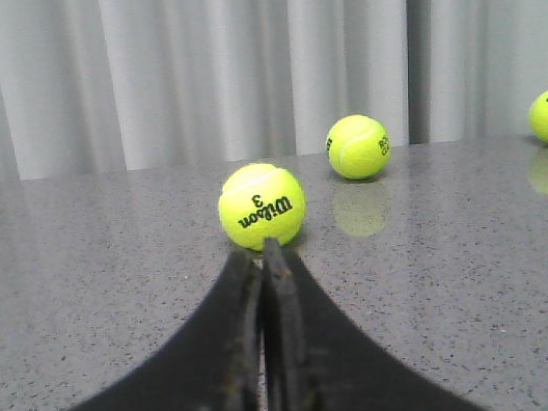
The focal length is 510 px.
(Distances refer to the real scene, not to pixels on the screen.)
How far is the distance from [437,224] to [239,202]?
163mm

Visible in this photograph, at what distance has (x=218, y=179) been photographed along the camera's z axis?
596mm

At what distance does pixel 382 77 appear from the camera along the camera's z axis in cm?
63.4

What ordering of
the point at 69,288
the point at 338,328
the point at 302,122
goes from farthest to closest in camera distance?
the point at 302,122 > the point at 69,288 > the point at 338,328

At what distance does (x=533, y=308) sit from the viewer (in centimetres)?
29.9

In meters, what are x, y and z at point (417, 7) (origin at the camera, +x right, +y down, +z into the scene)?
(0.177, -0.243, 0.619)

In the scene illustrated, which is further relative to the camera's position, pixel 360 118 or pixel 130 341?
pixel 360 118

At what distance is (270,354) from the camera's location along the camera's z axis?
10.9cm

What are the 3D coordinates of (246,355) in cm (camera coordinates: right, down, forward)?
(-0.4, 2.2, 7.7)

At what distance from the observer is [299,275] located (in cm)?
10.5

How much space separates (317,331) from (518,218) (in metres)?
0.38

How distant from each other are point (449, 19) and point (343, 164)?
243 millimetres

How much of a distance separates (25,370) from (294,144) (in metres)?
0.45

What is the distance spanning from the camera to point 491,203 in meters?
0.45

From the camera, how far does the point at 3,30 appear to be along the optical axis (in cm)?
59.0

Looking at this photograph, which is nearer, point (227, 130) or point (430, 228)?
point (430, 228)

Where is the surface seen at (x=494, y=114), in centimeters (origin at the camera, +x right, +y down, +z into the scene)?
(29.0, -12.0, 67.6)

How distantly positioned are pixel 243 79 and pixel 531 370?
470 millimetres

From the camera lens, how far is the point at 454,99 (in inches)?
25.40

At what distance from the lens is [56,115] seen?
647mm

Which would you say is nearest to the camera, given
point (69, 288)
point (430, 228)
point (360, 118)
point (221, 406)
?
point (221, 406)

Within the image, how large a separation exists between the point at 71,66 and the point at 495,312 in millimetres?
563

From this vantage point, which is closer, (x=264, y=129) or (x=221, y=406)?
(x=221, y=406)
